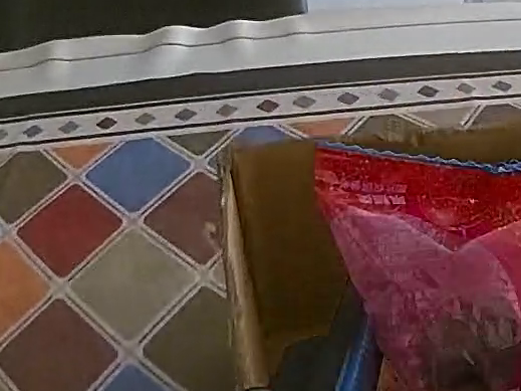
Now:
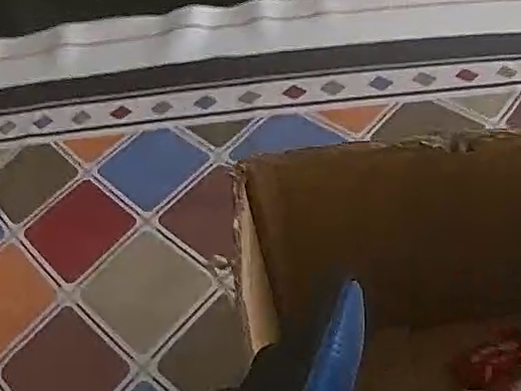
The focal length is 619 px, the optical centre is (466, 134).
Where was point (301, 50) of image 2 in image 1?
[274, 68]
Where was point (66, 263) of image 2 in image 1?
[58, 259]
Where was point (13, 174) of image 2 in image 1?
[5, 178]
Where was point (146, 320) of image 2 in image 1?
[132, 310]
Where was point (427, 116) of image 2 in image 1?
[391, 128]
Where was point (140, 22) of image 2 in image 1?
[124, 40]
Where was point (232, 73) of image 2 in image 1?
[211, 88]
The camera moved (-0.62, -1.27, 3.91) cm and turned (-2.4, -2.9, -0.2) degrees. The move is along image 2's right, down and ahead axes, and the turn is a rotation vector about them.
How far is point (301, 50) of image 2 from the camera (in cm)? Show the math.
In image 1: (274, 68)
Lens distortion: too large to triangulate
Depth by eye ≈ 52.1 cm
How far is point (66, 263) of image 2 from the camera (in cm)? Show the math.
In image 1: (58, 259)
Lens distortion: too large to triangulate
Depth by eye ≈ 33.2 cm
